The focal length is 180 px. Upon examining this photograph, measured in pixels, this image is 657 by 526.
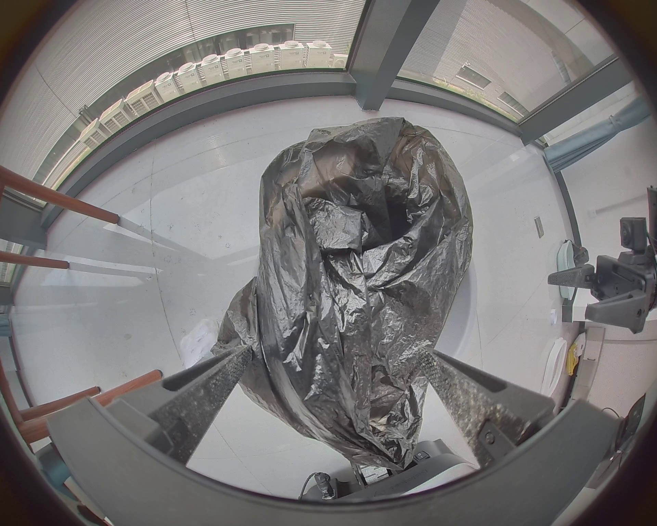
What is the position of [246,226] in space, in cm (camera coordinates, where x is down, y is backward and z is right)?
(-8.0, -35.7, -17.6)

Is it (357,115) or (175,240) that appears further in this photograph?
(357,115)

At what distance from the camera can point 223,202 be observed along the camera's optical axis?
1.158 feet

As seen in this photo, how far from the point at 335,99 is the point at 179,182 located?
0.51 m

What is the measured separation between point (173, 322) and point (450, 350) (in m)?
0.71

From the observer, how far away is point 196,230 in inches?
13.24

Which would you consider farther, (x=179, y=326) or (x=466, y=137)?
(x=466, y=137)

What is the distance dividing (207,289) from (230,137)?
38.8cm

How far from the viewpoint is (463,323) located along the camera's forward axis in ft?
1.42

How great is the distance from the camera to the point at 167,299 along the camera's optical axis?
1.012 feet

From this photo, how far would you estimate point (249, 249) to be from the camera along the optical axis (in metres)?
0.35

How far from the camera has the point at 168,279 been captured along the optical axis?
0.31 metres

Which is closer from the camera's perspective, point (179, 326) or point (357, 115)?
point (179, 326)

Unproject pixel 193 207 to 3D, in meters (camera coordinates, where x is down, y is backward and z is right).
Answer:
(-0.130, -0.339, -0.309)

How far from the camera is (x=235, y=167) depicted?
36.5cm

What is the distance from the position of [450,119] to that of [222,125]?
2.846ft

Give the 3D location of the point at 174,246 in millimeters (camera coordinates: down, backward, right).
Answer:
(-38, -323, -348)

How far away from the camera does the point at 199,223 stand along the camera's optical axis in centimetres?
33.9

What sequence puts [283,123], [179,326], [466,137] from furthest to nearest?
[466,137]
[283,123]
[179,326]

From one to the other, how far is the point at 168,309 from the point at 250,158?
0.40 metres

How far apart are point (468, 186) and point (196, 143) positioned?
85.9 cm

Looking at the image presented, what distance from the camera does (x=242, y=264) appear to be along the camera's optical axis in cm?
34.9

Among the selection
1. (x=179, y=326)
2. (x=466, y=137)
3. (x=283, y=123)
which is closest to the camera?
(x=179, y=326)
